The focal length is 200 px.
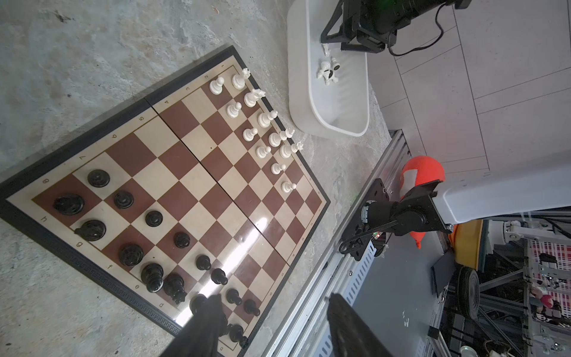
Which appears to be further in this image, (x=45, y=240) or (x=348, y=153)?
(x=348, y=153)

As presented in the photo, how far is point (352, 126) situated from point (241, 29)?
0.838 ft

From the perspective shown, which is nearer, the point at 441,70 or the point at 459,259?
the point at 441,70

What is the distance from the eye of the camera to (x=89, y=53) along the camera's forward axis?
0.20 metres

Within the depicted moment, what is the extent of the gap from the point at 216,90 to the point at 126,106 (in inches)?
3.94

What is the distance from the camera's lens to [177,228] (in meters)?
0.23

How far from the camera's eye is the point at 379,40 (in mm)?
333

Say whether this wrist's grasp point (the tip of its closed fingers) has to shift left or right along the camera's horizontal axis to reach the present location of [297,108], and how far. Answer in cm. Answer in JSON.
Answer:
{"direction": "right", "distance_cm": 3.7}

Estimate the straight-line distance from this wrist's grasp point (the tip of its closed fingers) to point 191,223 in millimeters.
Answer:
171

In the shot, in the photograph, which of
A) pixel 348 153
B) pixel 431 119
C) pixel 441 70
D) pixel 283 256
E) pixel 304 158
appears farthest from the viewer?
pixel 431 119

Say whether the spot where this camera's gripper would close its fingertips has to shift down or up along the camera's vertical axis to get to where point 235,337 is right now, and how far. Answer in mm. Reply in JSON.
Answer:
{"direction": "down", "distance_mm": 121}

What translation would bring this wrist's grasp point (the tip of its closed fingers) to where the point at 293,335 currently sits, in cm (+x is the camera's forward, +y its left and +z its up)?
(23.3, -3.0, -17.2)

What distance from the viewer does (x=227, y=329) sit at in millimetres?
251

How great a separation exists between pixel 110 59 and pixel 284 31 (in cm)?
27.9

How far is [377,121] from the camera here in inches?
21.27

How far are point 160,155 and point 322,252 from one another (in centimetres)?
31.0

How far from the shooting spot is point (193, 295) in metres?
0.23

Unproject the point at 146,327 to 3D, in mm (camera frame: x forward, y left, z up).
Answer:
(216, 140, -138)

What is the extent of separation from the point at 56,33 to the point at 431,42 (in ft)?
2.18

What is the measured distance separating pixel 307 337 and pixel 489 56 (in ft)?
2.14

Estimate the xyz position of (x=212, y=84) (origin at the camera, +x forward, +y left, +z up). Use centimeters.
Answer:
(25.4, 8.0, 12.6)

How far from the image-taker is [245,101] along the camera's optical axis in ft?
0.93

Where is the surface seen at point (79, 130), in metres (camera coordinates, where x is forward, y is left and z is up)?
(0.196, 0.192, 0.056)

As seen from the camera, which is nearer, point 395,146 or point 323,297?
point 323,297

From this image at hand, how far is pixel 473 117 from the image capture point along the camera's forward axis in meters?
0.50

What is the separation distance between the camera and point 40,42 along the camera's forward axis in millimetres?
185

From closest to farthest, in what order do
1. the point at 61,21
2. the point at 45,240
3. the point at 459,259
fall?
1. the point at 45,240
2. the point at 61,21
3. the point at 459,259
